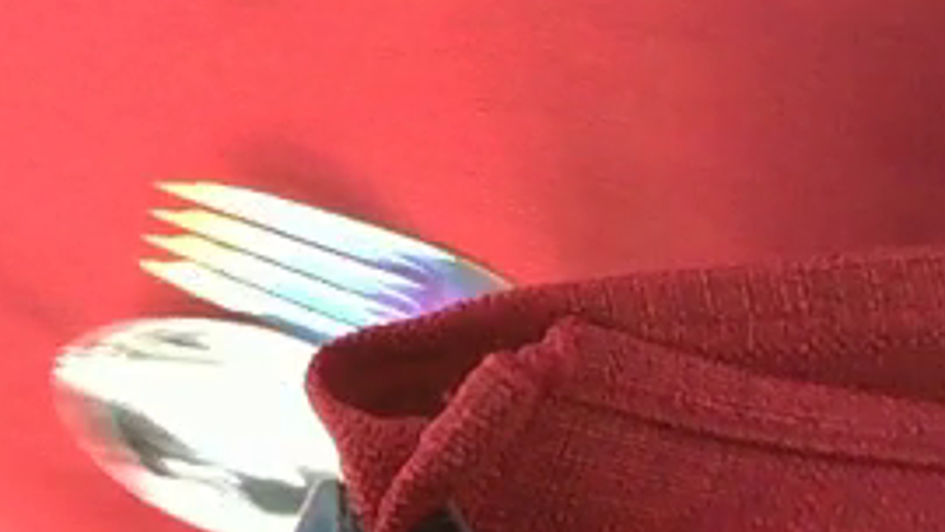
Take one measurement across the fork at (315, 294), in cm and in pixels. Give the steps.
True size ≈ 2.2 cm
Edges: (302, 339), (339, 218)
Size in the image = √((339 - 302)² + (339 - 218)²) = 127 px
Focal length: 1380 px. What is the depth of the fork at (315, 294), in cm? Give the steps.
Depth = focal length · true size / size in the image = 1380 · 2.2 / 127 = 23.9 cm
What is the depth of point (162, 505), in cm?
25.1
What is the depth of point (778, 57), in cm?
19.8
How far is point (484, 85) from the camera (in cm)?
22.2
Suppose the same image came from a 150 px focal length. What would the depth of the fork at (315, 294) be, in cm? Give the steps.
Depth = focal length · true size / size in the image = 150 · 2.2 / 127 = 2.6 cm
